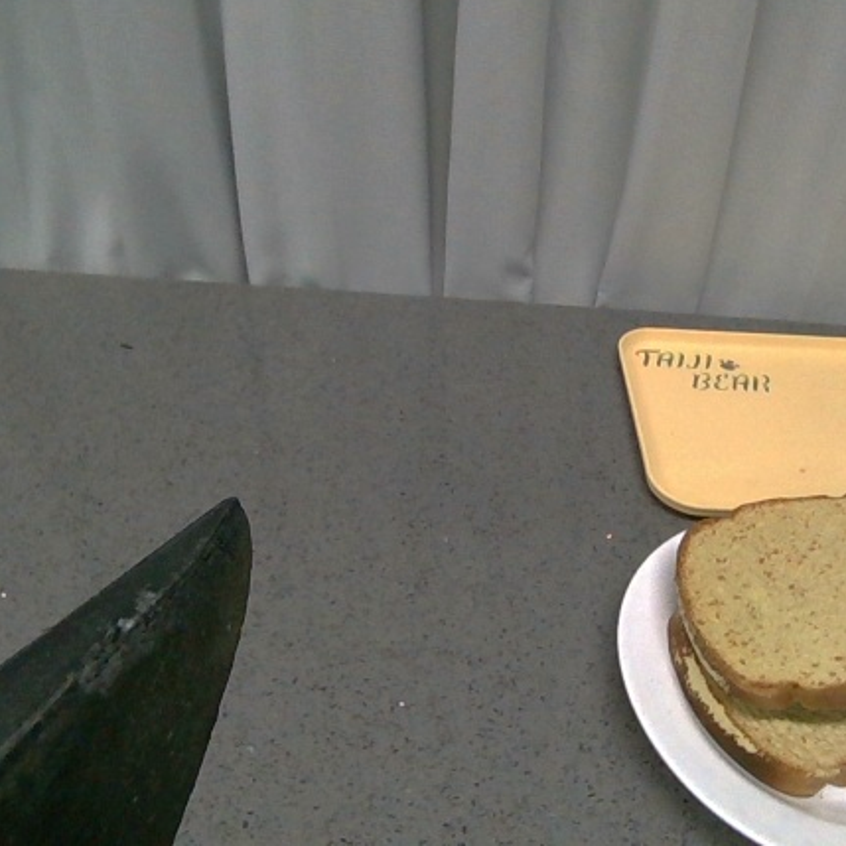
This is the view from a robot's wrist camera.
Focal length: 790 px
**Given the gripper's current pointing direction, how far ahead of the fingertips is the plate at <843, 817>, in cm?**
12.0 centimeters ahead.

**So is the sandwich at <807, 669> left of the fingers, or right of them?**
Right, judging by the image.

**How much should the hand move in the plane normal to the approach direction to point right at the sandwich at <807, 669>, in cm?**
Shift 12.5 centimeters to the right and 21.0 centimeters down.

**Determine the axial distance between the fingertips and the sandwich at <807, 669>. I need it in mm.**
Still 157 millimeters.

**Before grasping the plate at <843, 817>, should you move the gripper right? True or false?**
True.

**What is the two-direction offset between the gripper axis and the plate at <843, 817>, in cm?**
To line the gripper up with the plate at <843, 817> in its own frame, it should move 13.8 centimeters to the right and 26.0 centimeters down.

